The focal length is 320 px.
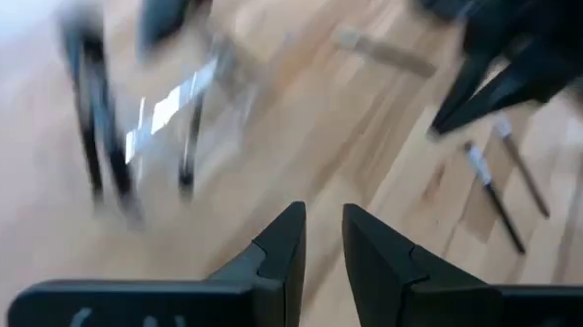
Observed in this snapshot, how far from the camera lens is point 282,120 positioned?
0.308 meters

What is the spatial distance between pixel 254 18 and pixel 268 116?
11.5 cm

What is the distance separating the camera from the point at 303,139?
0.308m

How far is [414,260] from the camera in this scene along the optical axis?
6.6 centimetres

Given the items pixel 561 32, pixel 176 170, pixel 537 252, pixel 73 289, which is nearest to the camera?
pixel 73 289

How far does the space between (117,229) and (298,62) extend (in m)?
0.229

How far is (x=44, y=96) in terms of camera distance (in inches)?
10.22

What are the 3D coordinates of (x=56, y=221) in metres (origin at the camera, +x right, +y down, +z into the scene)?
(-0.172, 0.043, 0.235)

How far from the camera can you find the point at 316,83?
1.089ft

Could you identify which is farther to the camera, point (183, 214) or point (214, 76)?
point (214, 76)

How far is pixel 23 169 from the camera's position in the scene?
0.240 m

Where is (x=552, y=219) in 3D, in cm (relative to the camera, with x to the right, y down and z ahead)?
(30.5, 6.6, 35.8)

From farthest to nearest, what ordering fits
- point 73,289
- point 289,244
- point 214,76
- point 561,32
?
point 214,76
point 561,32
point 289,244
point 73,289

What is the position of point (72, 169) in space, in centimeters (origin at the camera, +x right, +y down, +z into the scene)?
(-16.9, 0.5, 24.8)

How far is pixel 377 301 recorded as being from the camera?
0.073 metres

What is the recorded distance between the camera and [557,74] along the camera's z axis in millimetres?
178

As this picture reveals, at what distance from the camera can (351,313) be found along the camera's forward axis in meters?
0.269

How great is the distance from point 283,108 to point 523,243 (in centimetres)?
30.0

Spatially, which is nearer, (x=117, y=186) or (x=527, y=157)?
(x=117, y=186)

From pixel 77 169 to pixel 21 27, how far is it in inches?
5.33

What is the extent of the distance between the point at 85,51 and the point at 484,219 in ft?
1.236

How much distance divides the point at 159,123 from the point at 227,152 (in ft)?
0.206
